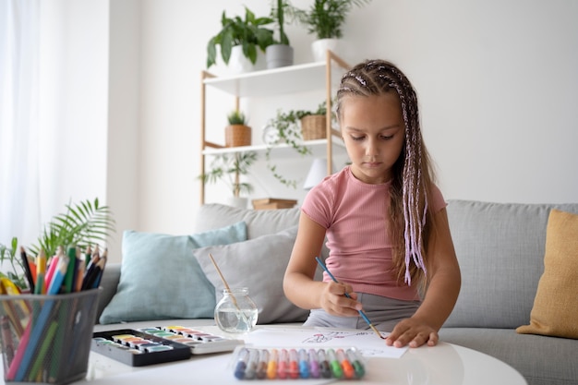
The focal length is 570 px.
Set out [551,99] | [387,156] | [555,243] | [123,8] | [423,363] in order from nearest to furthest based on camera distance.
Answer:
[423,363]
[387,156]
[555,243]
[551,99]
[123,8]

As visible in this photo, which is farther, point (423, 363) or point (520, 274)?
point (520, 274)

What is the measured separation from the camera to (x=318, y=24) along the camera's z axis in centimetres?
300

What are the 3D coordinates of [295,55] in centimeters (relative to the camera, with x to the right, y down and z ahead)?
(4, -79, 327)

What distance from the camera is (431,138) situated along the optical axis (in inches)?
114

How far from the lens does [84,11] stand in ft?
11.7

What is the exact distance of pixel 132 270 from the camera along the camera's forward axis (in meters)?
2.02

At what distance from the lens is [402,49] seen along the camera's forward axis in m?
3.01

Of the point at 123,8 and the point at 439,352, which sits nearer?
the point at 439,352

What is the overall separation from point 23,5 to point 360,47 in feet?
6.28

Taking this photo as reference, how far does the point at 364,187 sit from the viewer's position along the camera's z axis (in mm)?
1359

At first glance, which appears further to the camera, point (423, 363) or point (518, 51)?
point (518, 51)

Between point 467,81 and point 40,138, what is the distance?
8.34 ft

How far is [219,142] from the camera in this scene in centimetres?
348

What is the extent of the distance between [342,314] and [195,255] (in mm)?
1094

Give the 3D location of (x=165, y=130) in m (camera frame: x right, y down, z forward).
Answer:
(-0.80, -0.40, 3.66)

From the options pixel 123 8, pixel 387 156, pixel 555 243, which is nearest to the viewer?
pixel 387 156

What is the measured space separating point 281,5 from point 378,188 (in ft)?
6.39

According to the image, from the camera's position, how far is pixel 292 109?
325 cm

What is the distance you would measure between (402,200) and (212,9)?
8.68 ft

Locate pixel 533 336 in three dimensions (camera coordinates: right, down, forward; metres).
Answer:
(0.72, 0.42, 1.67)

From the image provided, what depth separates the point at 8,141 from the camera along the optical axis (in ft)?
10.1

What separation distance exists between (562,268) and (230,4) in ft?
8.43
